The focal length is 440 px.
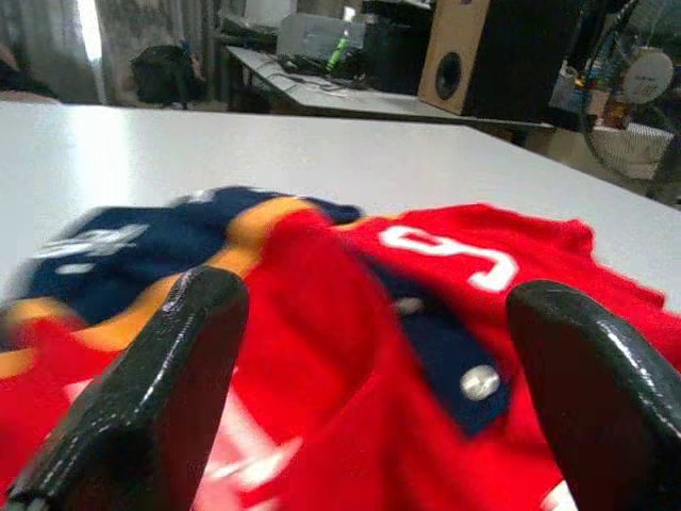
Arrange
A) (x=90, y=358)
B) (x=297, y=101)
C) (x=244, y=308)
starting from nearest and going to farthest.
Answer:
1. (x=244, y=308)
2. (x=90, y=358)
3. (x=297, y=101)

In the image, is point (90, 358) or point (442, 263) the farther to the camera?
point (442, 263)

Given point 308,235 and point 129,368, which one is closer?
point 129,368

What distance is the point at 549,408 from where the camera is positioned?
8.5cm

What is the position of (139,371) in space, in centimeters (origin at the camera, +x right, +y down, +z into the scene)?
(-3.1, 1.7, 6.4)

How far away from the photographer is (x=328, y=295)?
7.41 inches

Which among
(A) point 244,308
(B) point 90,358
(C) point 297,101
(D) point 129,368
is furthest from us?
(C) point 297,101

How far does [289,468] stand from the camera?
13.3 centimetres

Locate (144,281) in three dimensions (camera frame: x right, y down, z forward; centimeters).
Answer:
(-9.5, 1.3, 20.3)

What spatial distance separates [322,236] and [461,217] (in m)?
0.19

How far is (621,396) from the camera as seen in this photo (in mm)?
65

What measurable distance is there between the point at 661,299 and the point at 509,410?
0.574 feet

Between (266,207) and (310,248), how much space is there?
0.04 metres

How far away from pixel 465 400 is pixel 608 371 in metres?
0.13

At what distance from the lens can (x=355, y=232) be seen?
24.2 centimetres

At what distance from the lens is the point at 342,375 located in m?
0.17

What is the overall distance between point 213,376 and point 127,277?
0.492 feet

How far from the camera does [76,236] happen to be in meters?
0.23

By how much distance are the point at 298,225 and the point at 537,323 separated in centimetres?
13.6

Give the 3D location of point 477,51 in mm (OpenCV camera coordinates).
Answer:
(310, -475, 996)

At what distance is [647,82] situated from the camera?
0.86 meters

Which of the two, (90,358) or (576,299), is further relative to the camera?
(90,358)

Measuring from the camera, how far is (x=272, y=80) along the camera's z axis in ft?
3.87
